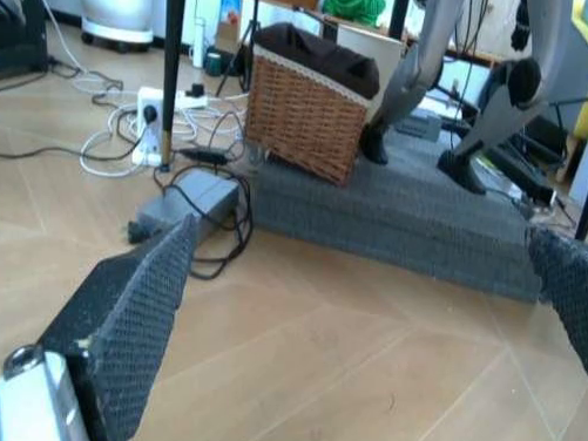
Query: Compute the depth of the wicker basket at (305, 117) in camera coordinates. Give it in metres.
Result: 0.947
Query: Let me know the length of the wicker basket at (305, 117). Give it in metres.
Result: 0.282
